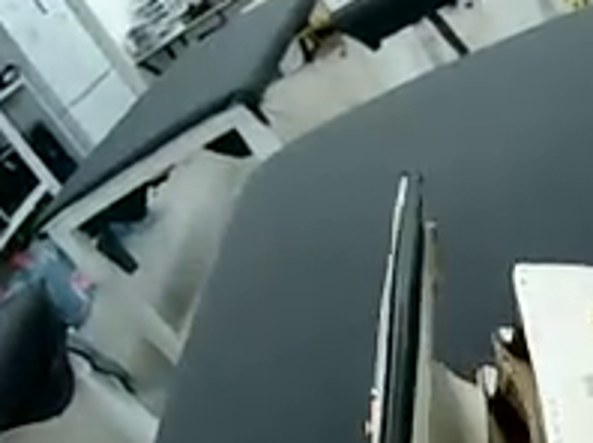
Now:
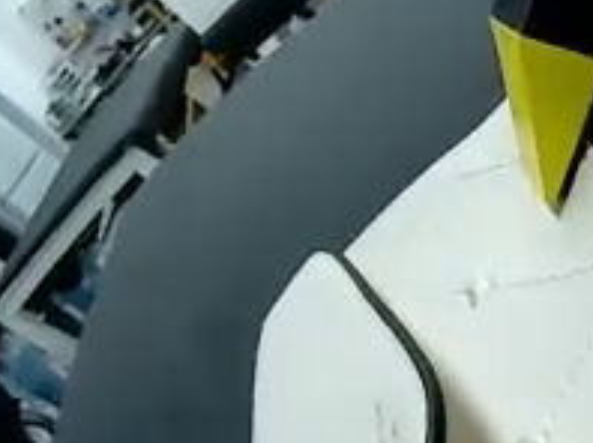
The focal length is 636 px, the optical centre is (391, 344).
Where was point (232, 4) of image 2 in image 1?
out of view
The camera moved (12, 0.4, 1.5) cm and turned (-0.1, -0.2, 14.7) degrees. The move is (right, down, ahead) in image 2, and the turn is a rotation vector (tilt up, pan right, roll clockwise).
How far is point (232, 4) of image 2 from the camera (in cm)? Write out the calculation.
Same point in image 1: out of view, so can't triangulate
Depth ≈ 130.8 cm
